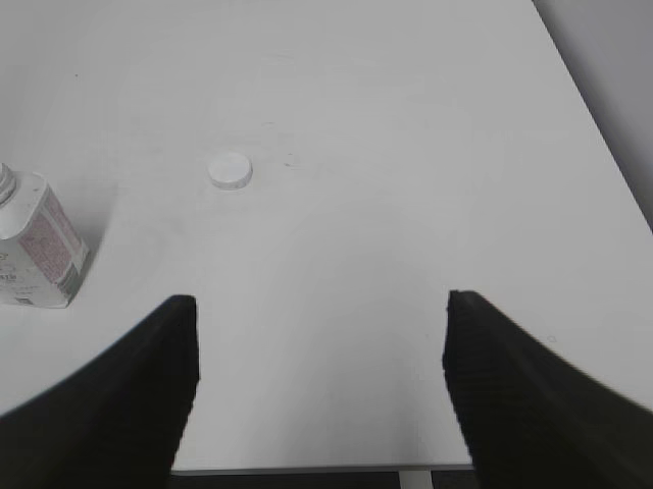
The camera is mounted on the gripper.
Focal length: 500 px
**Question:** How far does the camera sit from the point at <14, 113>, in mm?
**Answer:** Depth: 514 millimetres.

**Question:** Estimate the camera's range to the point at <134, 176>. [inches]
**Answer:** Around 18.3 inches.

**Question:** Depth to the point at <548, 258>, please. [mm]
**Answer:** It's 417 millimetres away.

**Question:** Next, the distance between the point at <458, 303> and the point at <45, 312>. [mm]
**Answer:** approx 365 millimetres

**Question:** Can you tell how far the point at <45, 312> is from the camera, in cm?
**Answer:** 38.0 centimetres, roughly.

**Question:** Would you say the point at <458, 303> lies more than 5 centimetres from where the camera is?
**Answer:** yes

